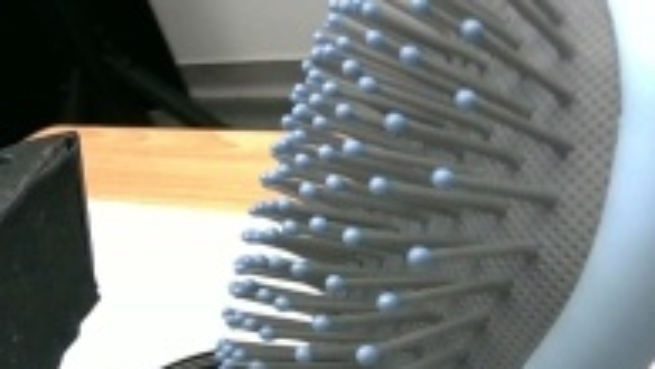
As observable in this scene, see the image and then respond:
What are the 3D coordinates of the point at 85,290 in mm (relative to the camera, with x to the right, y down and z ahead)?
(-32, 14, 98)

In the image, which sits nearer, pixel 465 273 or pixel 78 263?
pixel 465 273

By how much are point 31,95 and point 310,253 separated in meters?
1.553

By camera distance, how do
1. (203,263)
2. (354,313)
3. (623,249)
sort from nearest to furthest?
1. (623,249)
2. (354,313)
3. (203,263)

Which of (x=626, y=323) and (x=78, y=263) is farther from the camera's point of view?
(x=78, y=263)

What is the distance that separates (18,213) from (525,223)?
0.054 m

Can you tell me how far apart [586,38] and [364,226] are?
3.1cm

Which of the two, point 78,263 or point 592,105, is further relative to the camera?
point 78,263

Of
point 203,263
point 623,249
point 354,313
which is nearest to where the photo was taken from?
point 623,249

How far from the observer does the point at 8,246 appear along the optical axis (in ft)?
0.259

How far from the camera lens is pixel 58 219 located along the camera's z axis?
91mm

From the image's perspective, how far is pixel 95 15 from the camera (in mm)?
1453

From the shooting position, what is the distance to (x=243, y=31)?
1656mm

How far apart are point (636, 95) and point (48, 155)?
0.067 metres

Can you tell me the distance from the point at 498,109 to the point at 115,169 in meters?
0.473

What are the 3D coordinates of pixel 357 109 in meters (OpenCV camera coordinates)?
(0.003, -0.009, 0.081)

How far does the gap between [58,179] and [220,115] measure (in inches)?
65.23

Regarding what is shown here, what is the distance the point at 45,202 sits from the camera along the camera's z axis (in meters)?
0.087

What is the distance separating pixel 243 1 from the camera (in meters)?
1.593

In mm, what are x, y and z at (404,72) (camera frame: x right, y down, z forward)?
(8, -12, 77)

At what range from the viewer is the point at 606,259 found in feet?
0.203

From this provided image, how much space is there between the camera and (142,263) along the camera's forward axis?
15.55 inches

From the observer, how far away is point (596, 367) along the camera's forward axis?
0.071 metres
